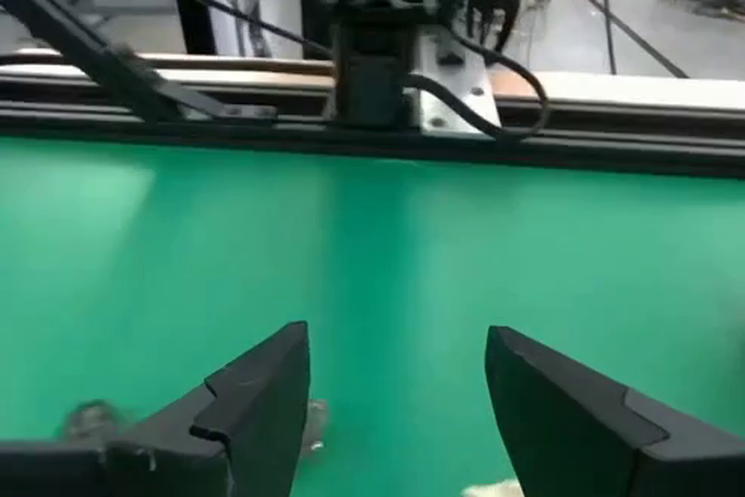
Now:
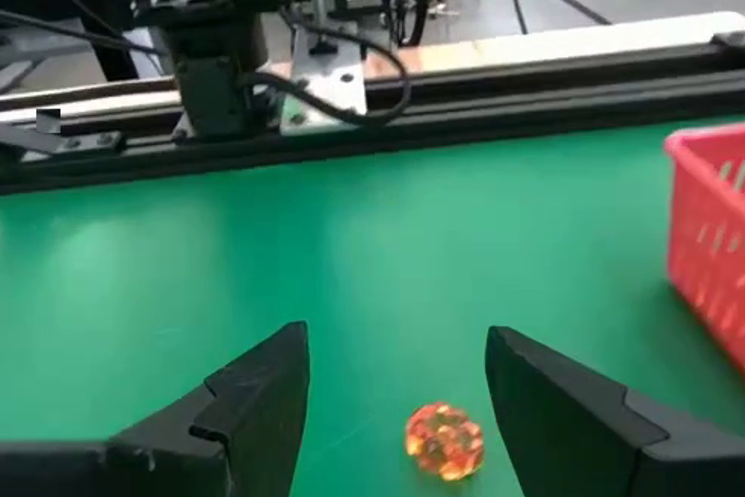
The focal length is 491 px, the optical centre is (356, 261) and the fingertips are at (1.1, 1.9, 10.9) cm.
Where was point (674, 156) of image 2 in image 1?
out of view
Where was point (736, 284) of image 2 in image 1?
out of view
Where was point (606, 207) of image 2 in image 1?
[717, 248]
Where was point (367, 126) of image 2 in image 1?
[500, 139]
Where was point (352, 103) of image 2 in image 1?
[488, 116]
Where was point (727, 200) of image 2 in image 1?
out of view
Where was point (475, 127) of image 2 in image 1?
[600, 157]
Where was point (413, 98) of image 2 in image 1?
[548, 121]
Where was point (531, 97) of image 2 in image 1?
[658, 138]
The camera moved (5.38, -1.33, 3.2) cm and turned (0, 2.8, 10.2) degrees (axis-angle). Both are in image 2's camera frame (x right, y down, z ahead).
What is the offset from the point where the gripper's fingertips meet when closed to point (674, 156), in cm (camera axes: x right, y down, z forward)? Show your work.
In image 1: out of view, so can't triangulate
Estimated depth ≈ 16.2 cm
Right of the camera = (x − centre x) × depth ÷ focal length = (674 − 356) × 16.2 ÷ 491 = 10.5 cm
Down from the camera = (y − centre y) × depth ÷ focal length = (156 − 261) × 16.2 ÷ 491 = -3.5 cm
Offset = (right, down, depth) − fingertips = (10.5, -3.5, 16.2) − (1.1, 1.9, 10.9) = (9.4, -5.4, 5.3) cm
Between the fingers? no
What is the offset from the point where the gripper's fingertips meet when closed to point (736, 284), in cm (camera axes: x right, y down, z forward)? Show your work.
In image 1: out of view, so can't triangulate
Estimated depth ≈ 15.7 cm
Right of the camera ≈ 12.3 cm
Down from the camera ≈ 0.7 cm
Offset = (right, down, depth) − fingertips = (12.3, 0.7, 15.7) − (1.1, 1.9, 10.9) = (11.2, -1.2, 4.8) cm
Between the fingers? no
